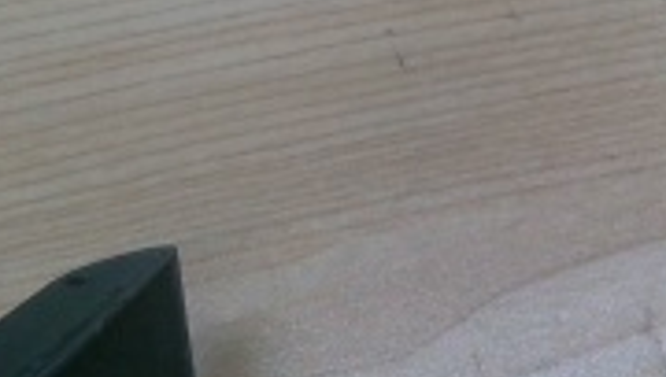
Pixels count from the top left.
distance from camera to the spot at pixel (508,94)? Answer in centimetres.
Close to 11.7 cm.
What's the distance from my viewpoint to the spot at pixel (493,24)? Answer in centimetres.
Its depth is about 12.3 cm.
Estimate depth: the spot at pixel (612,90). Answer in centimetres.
Depth: 11.4 cm.
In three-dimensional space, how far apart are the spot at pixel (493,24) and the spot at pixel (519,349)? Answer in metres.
Somewhere around 0.052 m.
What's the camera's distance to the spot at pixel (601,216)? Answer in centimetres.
10.4 cm from the camera.
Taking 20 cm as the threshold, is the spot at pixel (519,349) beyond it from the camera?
Nope
